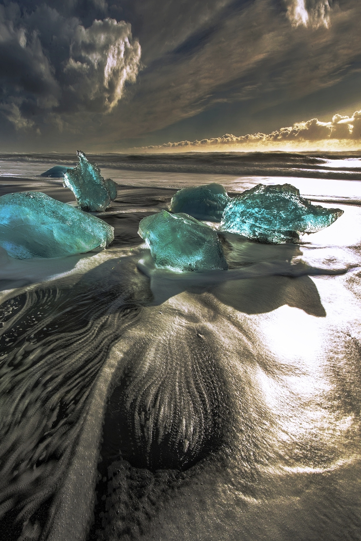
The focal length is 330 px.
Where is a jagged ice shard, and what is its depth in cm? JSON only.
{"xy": [275, 214], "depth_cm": 307.0}
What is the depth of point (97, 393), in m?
1.411
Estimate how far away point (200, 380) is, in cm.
148.5
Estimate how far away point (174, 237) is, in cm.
242.2
